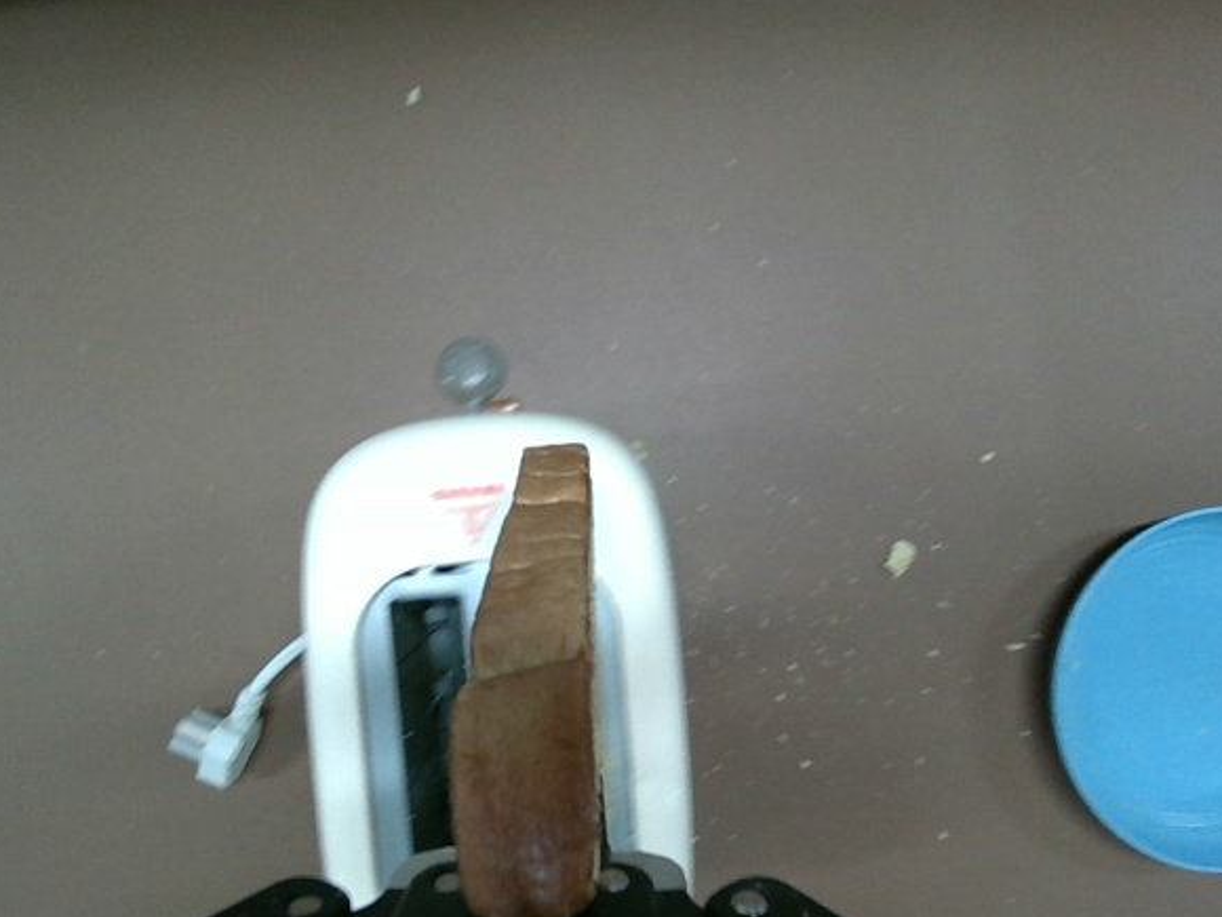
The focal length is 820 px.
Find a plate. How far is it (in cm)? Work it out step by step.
Pixel: (1164, 648)
Opposite edges: (1159, 523), (1159, 859)
Size in the image = 859 - 523 = 336 px
Physical size ≈ 18.1 cm
Depth = focal length · physical size / size in the image = 820 · 18.1 / 336 = 44.2 cm
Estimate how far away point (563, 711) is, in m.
0.109
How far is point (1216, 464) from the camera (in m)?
0.458
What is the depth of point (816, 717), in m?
0.446
